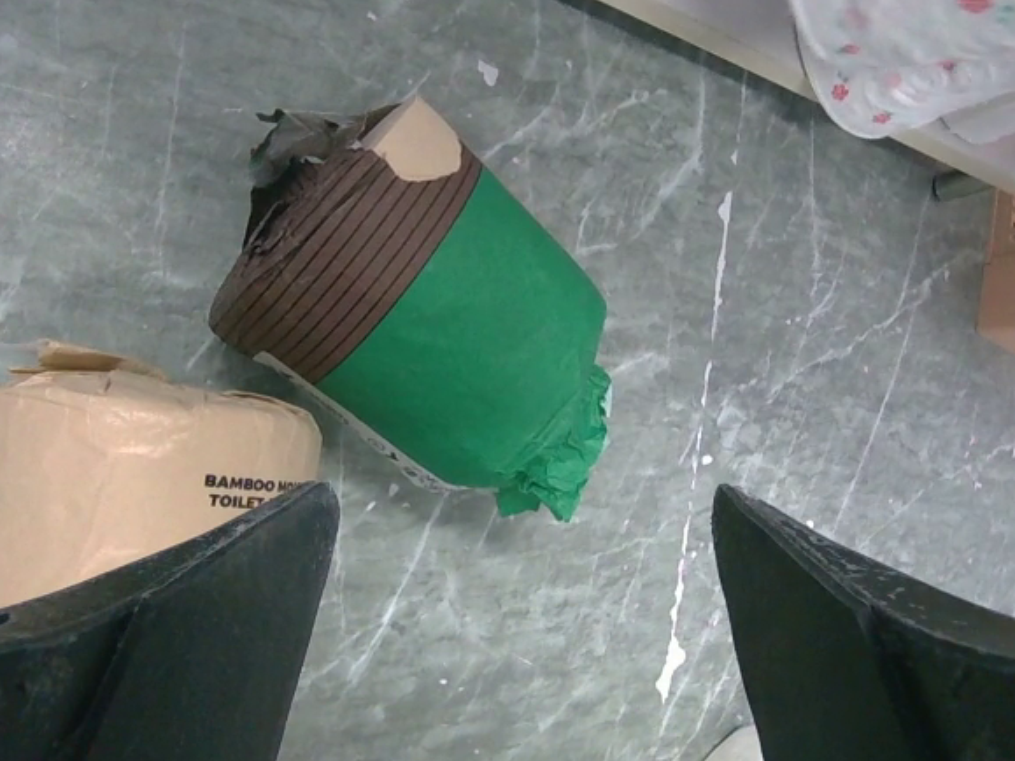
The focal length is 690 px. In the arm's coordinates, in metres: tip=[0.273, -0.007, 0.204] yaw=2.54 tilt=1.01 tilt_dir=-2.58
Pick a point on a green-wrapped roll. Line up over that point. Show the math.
Green-wrapped roll: at (397, 283)
Spot straight below the gripper: (332, 465)
Gap right in the picture: about -0.004 m
Gap up in the picture: about 0.065 m
Picture right, in the arm's axes = (cos(yaw), sin(yaw)) = (cos(2.54), sin(2.54)) = (-0.824, 0.566)
Picture up, in the arm's axes = (-sin(yaw), cos(yaw)) = (-0.566, -0.824)
Move = gap right * picture right + gap up * picture up = -0.004 * (-0.824, 0.566) + 0.065 * (-0.566, -0.824) = (-0.033, -0.056) m
Goal = tip + move = (0.273, -0.007) + (-0.033, -0.056) = (0.240, -0.063) m
Distance to move = sqrt((-0.033)^2 + (-0.056)^2) = 0.065 m
Lined up before moving (within 0.02 m)? 0.065 >= 0.02, so no
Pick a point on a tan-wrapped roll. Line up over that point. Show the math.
Tan-wrapped roll: at (116, 462)
Spot straight below the gripper: (332, 465)
Gap right in the picture: about -0.084 m
Gap up in the picture: about 0.008 m
Picture right, in the arm's axes = (cos(yaw), sin(yaw)) = (cos(2.54), sin(2.54)) = (-0.824, 0.566)
Picture up, in the arm's axes = (-sin(yaw), cos(yaw)) = (-0.566, -0.824)
Move = gap right * picture right + gap up * picture up = -0.084 * (-0.824, 0.566) + 0.008 * (-0.566, -0.824) = (0.065, -0.054) m
Goal = tip + move = (0.273, -0.007) + (0.065, -0.054) = (0.338, -0.061) m
Distance to move = sqrt(0.065^2 + (-0.054)^2) = 0.085 m
Lined up before moving (within 0.02 m)? 0.085 >= 0.02, so no
